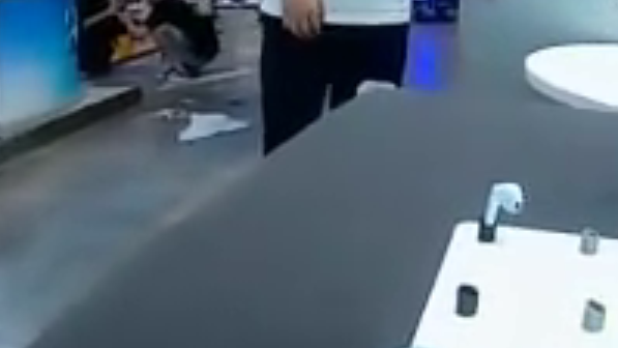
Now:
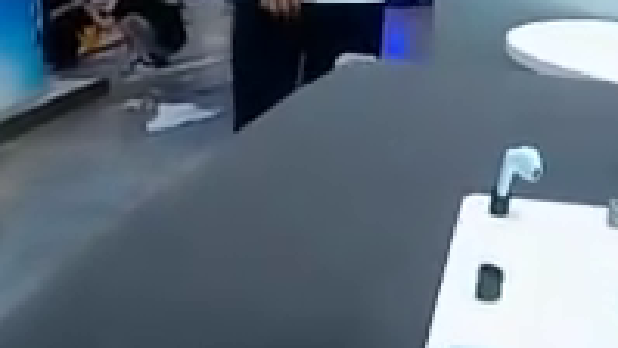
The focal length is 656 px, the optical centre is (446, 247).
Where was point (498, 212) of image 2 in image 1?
[485, 239]
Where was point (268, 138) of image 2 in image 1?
[284, 170]
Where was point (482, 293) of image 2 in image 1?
[461, 309]
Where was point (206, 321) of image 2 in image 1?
[231, 326]
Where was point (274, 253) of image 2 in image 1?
[291, 270]
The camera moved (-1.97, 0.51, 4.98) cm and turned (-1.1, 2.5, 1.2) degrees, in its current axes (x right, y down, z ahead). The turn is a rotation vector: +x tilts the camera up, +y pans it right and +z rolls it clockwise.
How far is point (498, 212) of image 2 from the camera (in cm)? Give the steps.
Match in image 1: (485, 239)
Lens distortion: small
Without the rotation = (485, 239) rotated by (1.1, -2.5, -1.2) degrees = (456, 226)
Shift in x = 456 - 498 = -42 px
Pixels from centre = 456 - 446 = 10 px
Depth = (focal length * move right - pixels from centre * move ahead) / shift = (656 * (-1.97) - 10 * 4.98) / (-42) = (-1292.32 - 49.8) / (-42) = -1342.12 / (-42) = 32.0 cm
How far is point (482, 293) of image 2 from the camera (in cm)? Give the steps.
Match in image 1: (461, 309)
Lens distortion: small
Without the rotation = (461, 309) rotated by (1.1, -2.5, -1.2) degrees = (434, 296)
Shift in x = 434 - 482 = -48 px
Pixels from centre = 434 - 446 = -12 px
Depth = (focal length * move right - pixels from centre * move ahead) / shift = (656 * (-1.97) - (-12) * 4.98) / (-48) = (-1292.32 - (-59.76)) / (-48) = -1232.56 / (-48) = 25.7 cm
